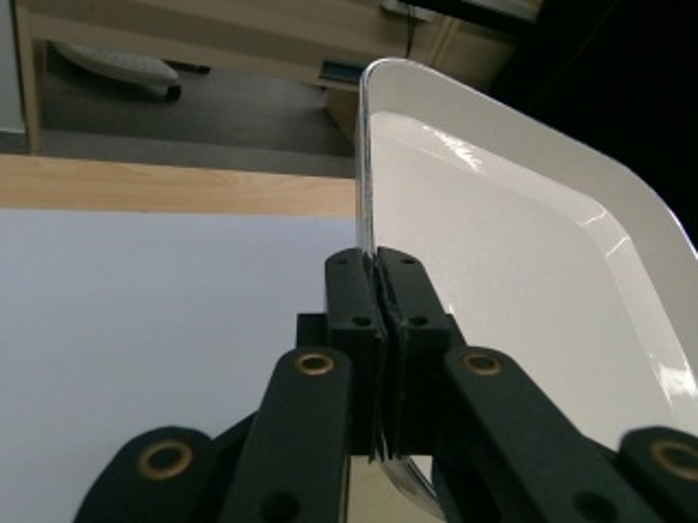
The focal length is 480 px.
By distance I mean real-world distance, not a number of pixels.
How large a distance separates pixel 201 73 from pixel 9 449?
2076 millimetres

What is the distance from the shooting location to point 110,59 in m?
1.57

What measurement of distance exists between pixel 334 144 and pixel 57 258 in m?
1.72

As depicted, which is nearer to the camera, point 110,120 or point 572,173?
point 572,173

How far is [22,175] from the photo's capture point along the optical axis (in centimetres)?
35.5

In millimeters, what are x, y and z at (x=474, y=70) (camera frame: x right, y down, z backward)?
(436, -668, -1680)

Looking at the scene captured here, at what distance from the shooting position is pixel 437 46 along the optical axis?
1.55 meters

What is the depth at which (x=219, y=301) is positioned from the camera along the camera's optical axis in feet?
1.01

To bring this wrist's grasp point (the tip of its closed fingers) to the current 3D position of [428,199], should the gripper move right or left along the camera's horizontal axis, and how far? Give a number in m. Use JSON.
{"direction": "right", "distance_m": 0.026}

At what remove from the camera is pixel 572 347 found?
168 millimetres

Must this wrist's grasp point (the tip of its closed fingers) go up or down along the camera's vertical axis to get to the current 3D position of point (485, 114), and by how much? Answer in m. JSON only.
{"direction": "up", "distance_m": 0.069}

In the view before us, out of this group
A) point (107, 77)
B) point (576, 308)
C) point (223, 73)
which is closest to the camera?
point (576, 308)

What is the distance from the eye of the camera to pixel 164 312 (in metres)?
0.28

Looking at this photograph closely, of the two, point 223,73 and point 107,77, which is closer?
point 107,77

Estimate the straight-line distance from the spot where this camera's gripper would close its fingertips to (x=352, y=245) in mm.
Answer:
294

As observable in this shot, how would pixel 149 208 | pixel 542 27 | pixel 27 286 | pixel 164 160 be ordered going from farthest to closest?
1. pixel 164 160
2. pixel 542 27
3. pixel 149 208
4. pixel 27 286

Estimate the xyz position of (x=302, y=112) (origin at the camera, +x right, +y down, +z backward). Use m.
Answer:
(-0.207, -0.654, -2.064)

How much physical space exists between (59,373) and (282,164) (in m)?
1.51

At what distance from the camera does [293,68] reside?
4.655 ft

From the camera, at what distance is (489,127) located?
0.20 metres

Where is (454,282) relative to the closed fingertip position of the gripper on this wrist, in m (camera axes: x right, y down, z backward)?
(0.031, -0.001, -0.041)

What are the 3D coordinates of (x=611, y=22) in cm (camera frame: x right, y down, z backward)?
(69.4, -63.3, -128.6)

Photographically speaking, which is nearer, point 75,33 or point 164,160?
point 75,33

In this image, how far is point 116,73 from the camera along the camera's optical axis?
158.3 centimetres

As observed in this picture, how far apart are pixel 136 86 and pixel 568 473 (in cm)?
199.8

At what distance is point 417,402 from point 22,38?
1379 mm

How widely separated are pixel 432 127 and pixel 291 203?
10.63 inches
